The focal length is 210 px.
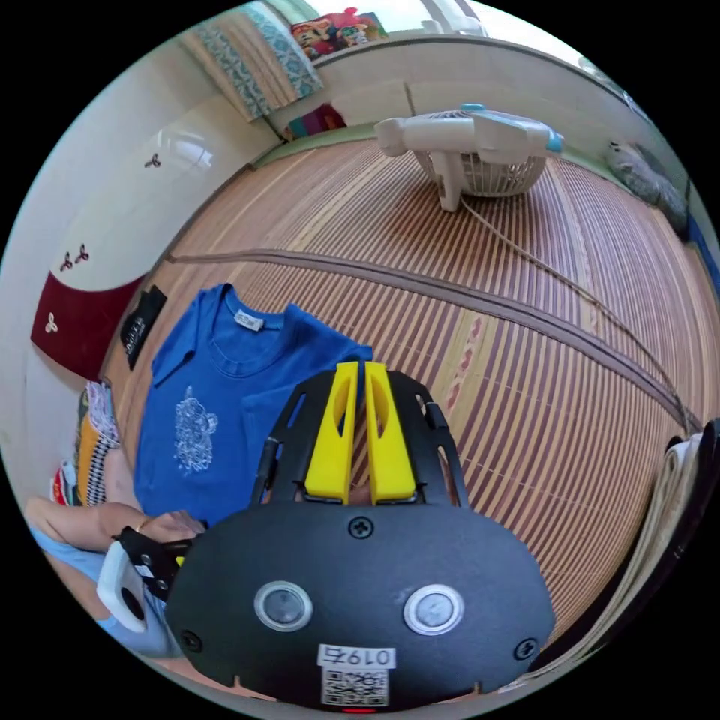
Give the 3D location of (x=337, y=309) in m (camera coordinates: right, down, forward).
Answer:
(-0.043, -0.098, 0.347)

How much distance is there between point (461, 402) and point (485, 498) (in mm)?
123

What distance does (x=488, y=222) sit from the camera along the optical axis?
0.327 m

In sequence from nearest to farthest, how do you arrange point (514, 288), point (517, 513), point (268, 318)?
1. point (517, 513)
2. point (514, 288)
3. point (268, 318)

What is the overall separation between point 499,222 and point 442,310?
10.73 inches

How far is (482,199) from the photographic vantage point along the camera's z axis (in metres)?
0.354

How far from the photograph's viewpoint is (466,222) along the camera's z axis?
0.344 m

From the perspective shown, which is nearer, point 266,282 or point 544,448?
point 544,448

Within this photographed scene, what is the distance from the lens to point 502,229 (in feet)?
1.016

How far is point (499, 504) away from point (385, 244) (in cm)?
46.2

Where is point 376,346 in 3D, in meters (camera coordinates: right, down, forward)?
(0.020, -0.030, 0.302)

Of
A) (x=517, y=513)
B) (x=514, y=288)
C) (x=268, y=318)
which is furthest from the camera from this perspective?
(x=268, y=318)

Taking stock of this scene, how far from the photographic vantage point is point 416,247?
35.2 cm

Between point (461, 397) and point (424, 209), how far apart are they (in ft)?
1.400

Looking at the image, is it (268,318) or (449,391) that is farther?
(268,318)

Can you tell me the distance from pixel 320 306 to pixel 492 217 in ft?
1.349

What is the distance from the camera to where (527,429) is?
0.665 ft

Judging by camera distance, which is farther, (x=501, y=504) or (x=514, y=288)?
(x=514, y=288)

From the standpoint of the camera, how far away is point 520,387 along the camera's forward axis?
22.2cm

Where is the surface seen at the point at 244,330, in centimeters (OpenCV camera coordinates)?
(-24.4, -7.6, 39.1)

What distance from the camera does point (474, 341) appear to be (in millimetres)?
261

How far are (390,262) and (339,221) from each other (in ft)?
0.716

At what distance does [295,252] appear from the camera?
44.1 centimetres
